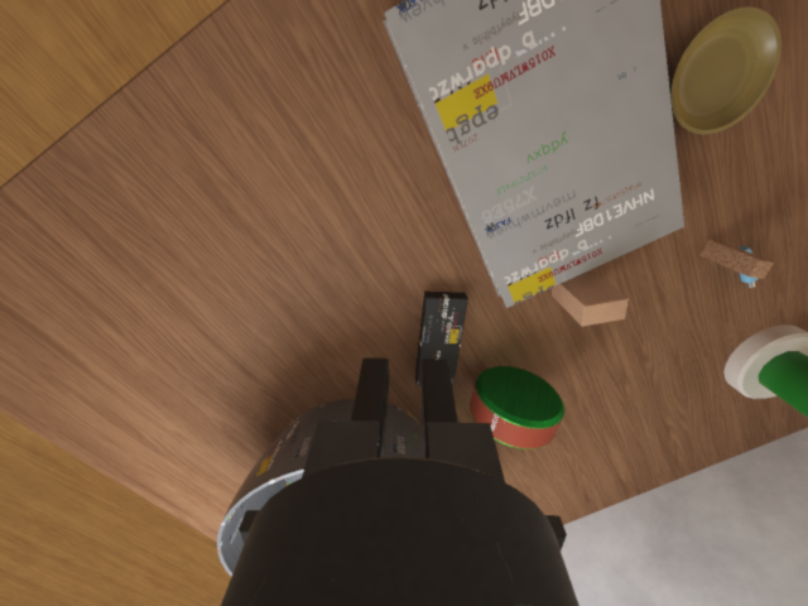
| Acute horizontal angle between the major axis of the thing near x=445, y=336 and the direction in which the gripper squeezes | 86 deg |
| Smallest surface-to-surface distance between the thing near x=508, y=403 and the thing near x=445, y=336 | 2.1 cm |
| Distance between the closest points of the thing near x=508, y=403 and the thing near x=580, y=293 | 8.4 cm |
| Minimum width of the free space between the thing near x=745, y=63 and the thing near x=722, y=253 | 10.1 cm |
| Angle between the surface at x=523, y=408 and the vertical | 0 deg |
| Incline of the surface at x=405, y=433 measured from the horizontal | 74 deg |
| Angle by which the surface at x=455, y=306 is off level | 1 deg |
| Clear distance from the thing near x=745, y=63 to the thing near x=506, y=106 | 0.6 cm |
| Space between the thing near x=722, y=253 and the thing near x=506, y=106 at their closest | 5.4 cm |
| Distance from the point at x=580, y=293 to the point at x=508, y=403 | 11.6 cm |
